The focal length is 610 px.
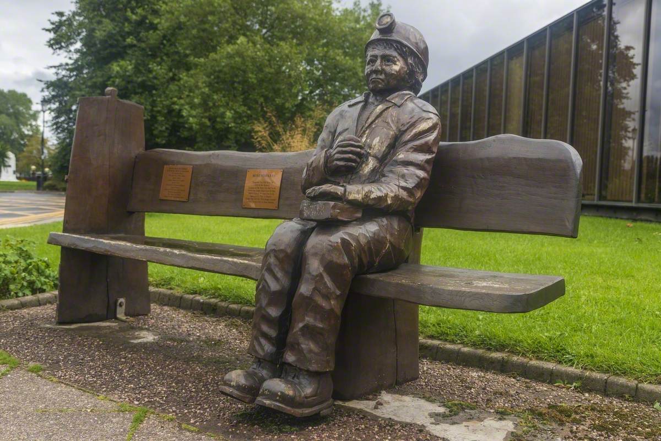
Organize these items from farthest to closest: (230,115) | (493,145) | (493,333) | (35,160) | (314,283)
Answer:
(35,160)
(230,115)
(493,333)
(493,145)
(314,283)

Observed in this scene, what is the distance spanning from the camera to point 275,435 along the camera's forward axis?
7.91ft

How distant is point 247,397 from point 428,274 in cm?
91

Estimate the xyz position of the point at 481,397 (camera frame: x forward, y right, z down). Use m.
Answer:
(2.95, 0.72, 0.85)

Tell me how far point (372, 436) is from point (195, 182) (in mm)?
2442

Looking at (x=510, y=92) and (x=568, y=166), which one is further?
(x=510, y=92)

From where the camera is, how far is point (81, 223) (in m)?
4.47

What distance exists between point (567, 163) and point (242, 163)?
2135 mm

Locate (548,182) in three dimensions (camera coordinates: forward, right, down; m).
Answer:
(2.74, 0.97, -0.17)

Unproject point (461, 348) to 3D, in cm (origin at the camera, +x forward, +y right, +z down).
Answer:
(349, 74, 73)

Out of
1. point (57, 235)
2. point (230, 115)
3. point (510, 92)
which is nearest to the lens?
point (57, 235)

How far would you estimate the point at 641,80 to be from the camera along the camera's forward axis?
9.86 meters

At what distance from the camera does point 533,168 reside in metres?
2.78

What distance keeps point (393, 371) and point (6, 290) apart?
364 cm

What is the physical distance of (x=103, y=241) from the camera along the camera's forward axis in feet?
12.5

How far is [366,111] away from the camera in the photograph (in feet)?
9.91

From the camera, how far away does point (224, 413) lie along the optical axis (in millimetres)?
2676

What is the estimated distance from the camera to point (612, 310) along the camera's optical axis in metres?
3.86

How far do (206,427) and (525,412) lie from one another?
1.40 m

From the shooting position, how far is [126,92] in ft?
65.3

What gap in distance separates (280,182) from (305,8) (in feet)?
65.2

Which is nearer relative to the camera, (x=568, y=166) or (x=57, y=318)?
(x=568, y=166)
